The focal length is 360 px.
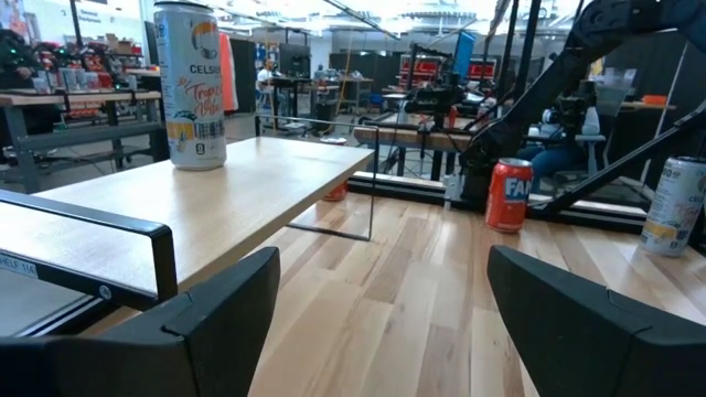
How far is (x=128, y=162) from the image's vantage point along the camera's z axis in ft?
11.493

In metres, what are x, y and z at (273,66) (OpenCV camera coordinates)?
(-1.000, -1.630, 4.313)

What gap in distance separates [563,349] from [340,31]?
4.529 meters

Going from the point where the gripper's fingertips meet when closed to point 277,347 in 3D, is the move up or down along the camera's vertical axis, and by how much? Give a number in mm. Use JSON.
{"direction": "down", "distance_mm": 122}

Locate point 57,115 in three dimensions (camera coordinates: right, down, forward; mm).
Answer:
(-2394, -692, 2840)

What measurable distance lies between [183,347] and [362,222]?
1.933 ft

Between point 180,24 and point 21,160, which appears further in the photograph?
point 21,160

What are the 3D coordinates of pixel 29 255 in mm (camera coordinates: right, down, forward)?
(-175, 29, 190)

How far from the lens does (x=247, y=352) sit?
0.083 metres

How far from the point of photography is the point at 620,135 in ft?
11.815

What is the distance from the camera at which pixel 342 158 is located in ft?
1.546

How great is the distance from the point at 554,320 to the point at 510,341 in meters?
0.333

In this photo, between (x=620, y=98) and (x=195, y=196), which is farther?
(x=620, y=98)

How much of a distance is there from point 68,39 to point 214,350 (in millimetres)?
5225

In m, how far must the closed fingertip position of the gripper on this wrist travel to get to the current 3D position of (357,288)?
0.348

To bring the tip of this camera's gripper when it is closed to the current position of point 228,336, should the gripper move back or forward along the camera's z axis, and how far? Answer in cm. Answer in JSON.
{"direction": "back", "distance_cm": 3.7}

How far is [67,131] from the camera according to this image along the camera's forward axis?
2.767 m

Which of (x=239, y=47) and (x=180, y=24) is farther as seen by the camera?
(x=239, y=47)

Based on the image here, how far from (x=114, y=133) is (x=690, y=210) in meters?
3.579

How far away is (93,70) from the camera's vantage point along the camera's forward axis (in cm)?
297.6

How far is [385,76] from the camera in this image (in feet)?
13.407

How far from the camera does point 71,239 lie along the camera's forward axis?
21.1 cm

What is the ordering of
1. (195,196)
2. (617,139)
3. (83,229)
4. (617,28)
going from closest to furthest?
(83,229), (195,196), (617,28), (617,139)

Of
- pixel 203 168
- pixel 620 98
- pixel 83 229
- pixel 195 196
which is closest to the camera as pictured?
pixel 83 229

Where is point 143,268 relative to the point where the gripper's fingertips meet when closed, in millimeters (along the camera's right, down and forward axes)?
(-123, 17, 79)

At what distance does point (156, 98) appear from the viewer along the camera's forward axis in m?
3.353

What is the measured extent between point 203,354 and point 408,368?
11.78 inches
